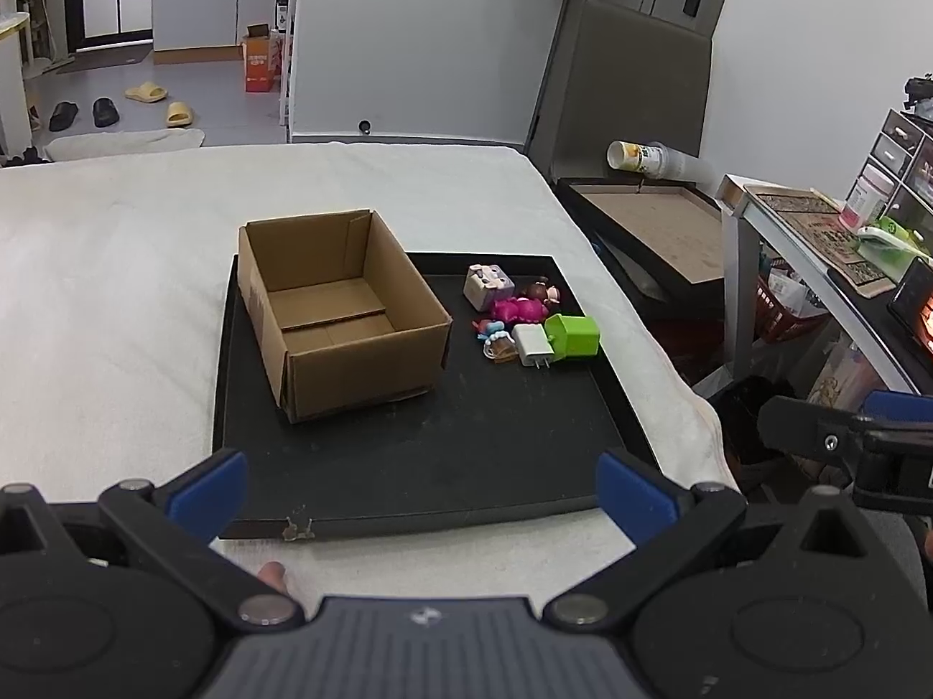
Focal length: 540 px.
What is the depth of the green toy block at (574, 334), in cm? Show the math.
True span ≈ 6.0 cm
Endpoints: (547, 338), (599, 332)
Span in the image = √((599 - 547)² + (338 - 332)²) = 52 px
Depth = focal length × true span / span in the image = 540 × 6.0 / 52 = 62.3 cm
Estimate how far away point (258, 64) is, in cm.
211.0
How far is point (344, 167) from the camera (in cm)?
88.0
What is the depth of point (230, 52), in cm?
249.2
